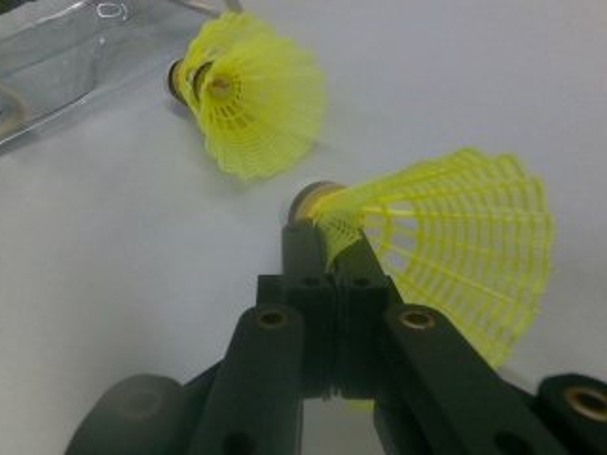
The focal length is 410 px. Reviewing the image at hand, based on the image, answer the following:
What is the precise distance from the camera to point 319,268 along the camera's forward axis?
0.09 meters

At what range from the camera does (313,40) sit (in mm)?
294

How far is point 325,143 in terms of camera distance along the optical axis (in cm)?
21.8

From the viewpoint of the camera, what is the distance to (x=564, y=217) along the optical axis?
17.0 cm

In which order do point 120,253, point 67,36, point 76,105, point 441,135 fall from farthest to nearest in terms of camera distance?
point 67,36
point 76,105
point 441,135
point 120,253

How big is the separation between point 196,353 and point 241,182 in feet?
0.29

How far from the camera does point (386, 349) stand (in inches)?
2.83

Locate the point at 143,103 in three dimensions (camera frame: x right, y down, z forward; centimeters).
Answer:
(-10.7, -8.3, 26.9)

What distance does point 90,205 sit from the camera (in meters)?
0.21

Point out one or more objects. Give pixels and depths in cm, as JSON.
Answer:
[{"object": "yellow plastic shuttlecock", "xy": [439, 241], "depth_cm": 15.5}]

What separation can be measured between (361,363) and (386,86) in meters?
0.20

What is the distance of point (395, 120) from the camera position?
223 mm

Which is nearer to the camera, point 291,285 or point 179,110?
point 291,285

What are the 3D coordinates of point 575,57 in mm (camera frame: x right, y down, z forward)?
(152, -95, 238)

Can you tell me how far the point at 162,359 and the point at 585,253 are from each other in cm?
16.2

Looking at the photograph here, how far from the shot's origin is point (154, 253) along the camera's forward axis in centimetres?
18.3

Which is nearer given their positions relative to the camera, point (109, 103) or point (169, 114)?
point (169, 114)

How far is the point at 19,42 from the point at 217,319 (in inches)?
14.76
